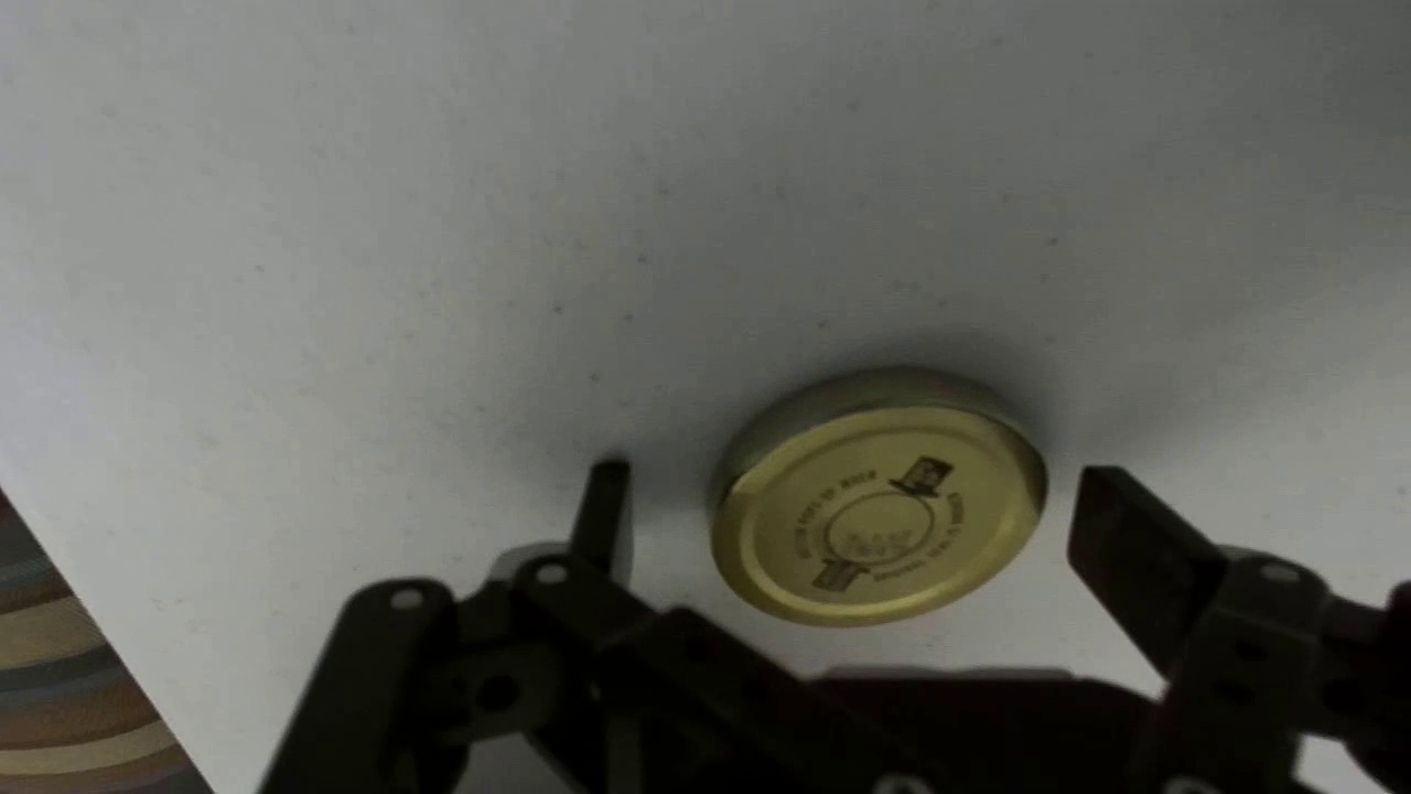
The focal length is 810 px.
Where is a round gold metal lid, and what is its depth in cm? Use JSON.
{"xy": [879, 481], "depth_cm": 14.9}
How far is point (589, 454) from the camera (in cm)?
15.0
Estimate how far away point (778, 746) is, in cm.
7.5
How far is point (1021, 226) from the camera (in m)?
0.127
